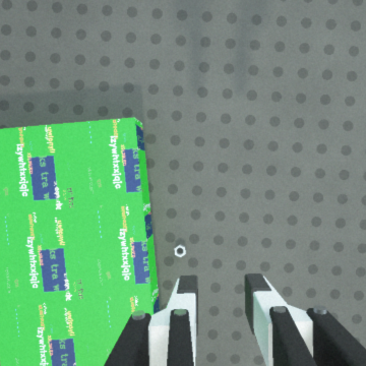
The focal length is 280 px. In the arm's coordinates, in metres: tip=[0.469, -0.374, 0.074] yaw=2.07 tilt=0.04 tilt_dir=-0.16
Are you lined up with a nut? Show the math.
Nut: at (180, 254)
Where the gripper would land: (215, 241)
Offset right in the picture ≈ -0.031 m
Offset up in the picture ≈ -0.011 m
Picture right, in the arm's axes = (cos(yaw), sin(yaw)) = (cos(2.07), sin(2.07)) = (-0.479, 0.878)
Picture up, in the arm's axes = (-sin(yaw), cos(yaw)) = (-0.878, -0.479)
Move = offset right × picture right + offset up × picture up = -0.031 × (-0.479, 0.878) + (-0.011) × (-0.878, -0.479) = (0.025, -0.022) m
Goal = tip + move = (0.469, -0.374) + (0.025, -0.022) = (0.494, -0.396) m
Length of the move = √(0.025² + (-0.022)²) = 0.033 m
Lined up (within 0.02 m)? 0.033 ≥ 0.02, so no
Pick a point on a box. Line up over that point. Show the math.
Box: at (66, 238)
Where the gripper would land: (215, 241)
Offset right in the picture ≈ -0.122 m
Offset up in the picture ≈ 0.012 m
Picture right, in the arm's axes = (cos(yaw), sin(yaw)) = (cos(2.07), sin(2.07)) = (-0.479, 0.878)
Picture up, in the arm's axes = (-sin(yaw), cos(yaw)) = (-0.878, -0.479)
Move = offset right × picture right + offset up × picture up = -0.122 × (-0.479, 0.878) + 0.012 × (-0.878, -0.479) = (0.048, -0.113) m
Goal = tip + move = (0.469, -0.374) + (0.048, -0.113) = (0.517, -0.487) m
Length of the move = √(0.048² + (-0.113)²) = 0.123 m
Lined up before moving (within 0.02 m)? 0.123 ≥ 0.02, so no
